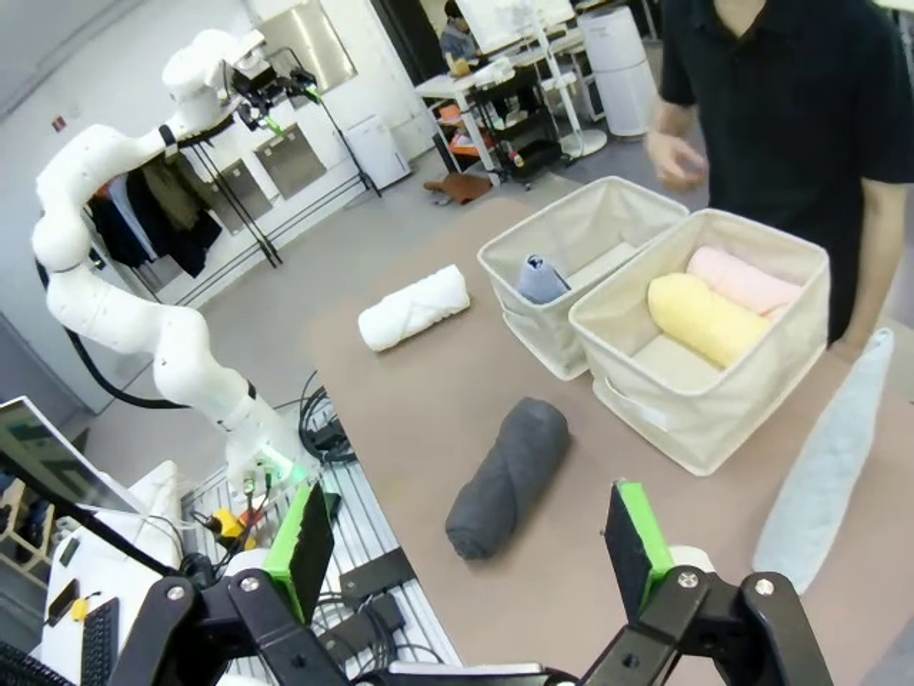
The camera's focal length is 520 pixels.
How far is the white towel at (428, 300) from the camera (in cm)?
95.1
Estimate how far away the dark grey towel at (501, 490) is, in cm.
62.7
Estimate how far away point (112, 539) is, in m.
0.525
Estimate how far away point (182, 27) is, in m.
2.985
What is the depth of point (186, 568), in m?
0.914
